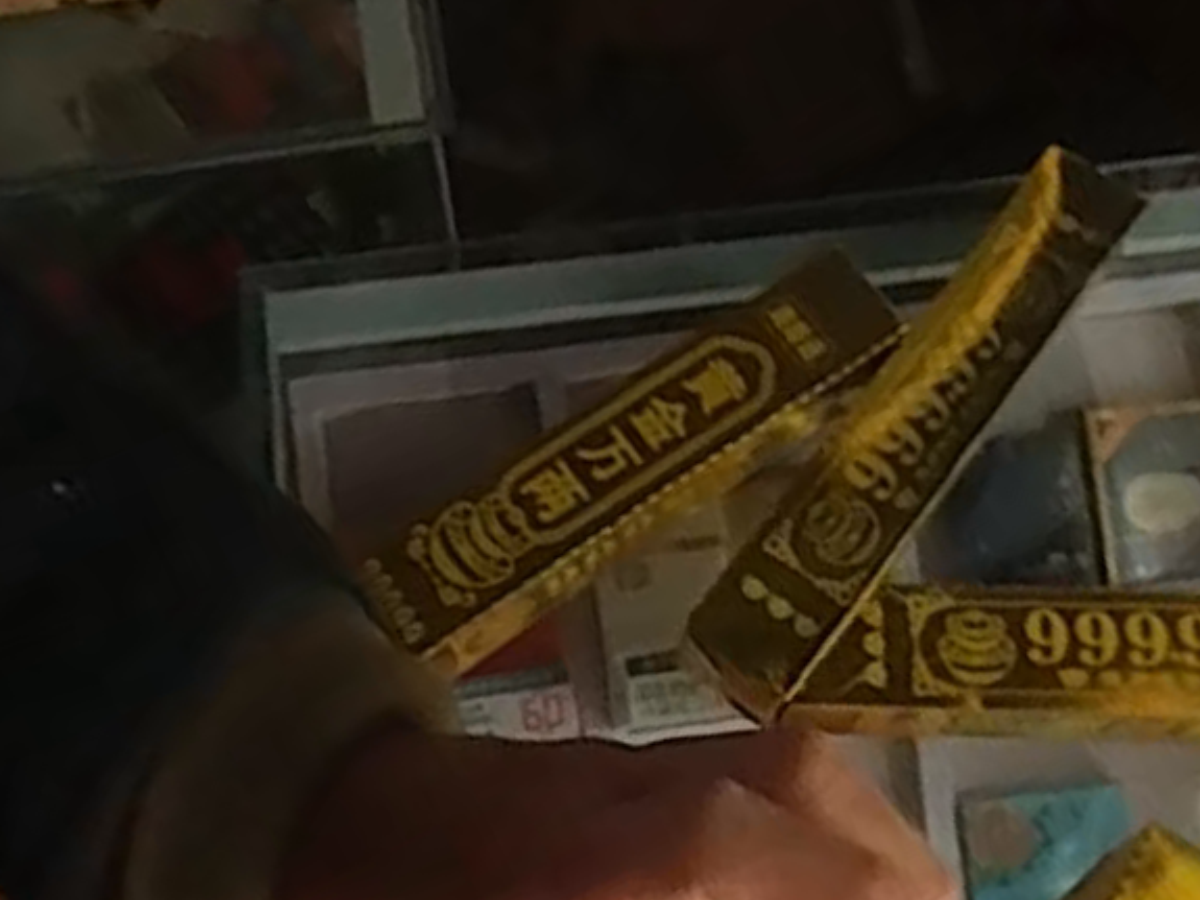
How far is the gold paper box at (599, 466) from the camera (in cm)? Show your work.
Edges: (392, 633), (876, 288)
True size ~ 20.7 cm
Size in the image = sqrt((876 - 392)**2 + (633 - 288)**2) = 594 px
Focal length ~ 1480 px
Depth = focal length * true size / size in the image = 1480 * 20.7 / 594 = 51.6 cm
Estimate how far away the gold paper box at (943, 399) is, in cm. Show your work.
Edges: (1113, 176), (720, 691)
True size ~ 21.6 cm
Size in the image = sqrt((1113 - 720)**2 + (691 - 176)**2) = 648 px
Depth = focal length * true size / size in the image = 1480 * 21.6 / 648 = 49.3 cm
